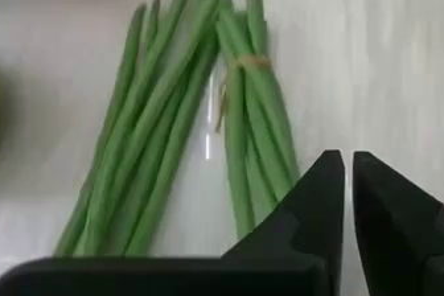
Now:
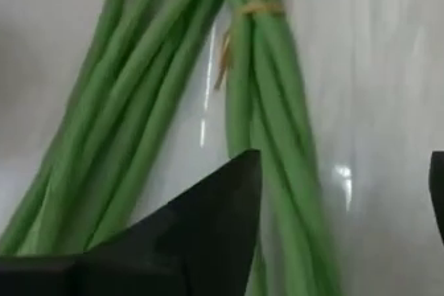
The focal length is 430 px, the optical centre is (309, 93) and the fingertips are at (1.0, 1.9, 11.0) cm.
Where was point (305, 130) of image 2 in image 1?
[291, 162]
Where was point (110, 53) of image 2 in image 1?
[127, 109]
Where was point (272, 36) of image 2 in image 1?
[260, 85]
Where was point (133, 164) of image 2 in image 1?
[152, 197]
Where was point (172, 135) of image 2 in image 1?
[182, 172]
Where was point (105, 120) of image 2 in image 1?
[127, 162]
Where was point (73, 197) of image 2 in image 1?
[106, 225]
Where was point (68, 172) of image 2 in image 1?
[103, 204]
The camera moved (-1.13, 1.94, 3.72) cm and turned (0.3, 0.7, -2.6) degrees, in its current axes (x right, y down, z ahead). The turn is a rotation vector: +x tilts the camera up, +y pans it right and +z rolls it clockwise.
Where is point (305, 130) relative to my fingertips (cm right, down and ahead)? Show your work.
Match in image 1: (291, 162)
Lens distortion: small
With the camera's turn undone = (291, 162) rotated by (-0.3, -0.7, 2.6) degrees = (283, 163)
Disparity in y = 163 - 130 = 33 px
Pixels from centre = 163 - 93 = 70 px
Depth = (focal length * move down - pixels from centre * move ahead) / disparity = (430 * 1.94 - 70 * 3.72) / 33 = (834.2 - 260.4) / 33 = 573.8 / 33 = 17.4 cm
Right of the camera = (x - centre x) * depth / focal length = (305 - 309) * 17.4 / 430 = -0.2 cm
Down from the camera = (y - centre y) * depth / focal length = (130 - 93) * 17.4 / 430 = 1.5 cm
From the fingertips = (right, down, depth) - fingertips = (-0.2, 1.5, 17.4) - (1.0, 1.9, 11.0) = (-1.2, -0.4, 6.4) cm
Between the fingers? no
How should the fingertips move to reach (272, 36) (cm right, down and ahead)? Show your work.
Match in image 1: (260, 85)
Lens distortion: small
With the camera's turn undone = (260, 85) rotated by (-0.3, -0.7, 2.6) degrees = (255, 85)
Disparity in y = 85 - 36 = 49 px
Pixels from centre = 85 - 93 = -8 px
Depth = (focal length * move down - pixels from centre * move ahead) / disparity = (430 * 1.94 - (-8) * 3.72) / 49 = (834.2 - (-29.76)) / 49 = 863.96 / 49 = 17.6 cm
Right of the camera = (x - centre x) * depth / focal length = (272 - 309) * 17.6 / 430 = -1.5 cm
Down from the camera = (y - centre y) * depth / focal length = (36 - 93) * 17.6 / 430 = -2.3 cm
From the fingertips = (right, down, depth) - fingertips = (-1.5, -2.3, 17.6) - (1.0, 1.9, 11.0) = (-2.5, -4.2, 6.6) cm
Between the fingers? no
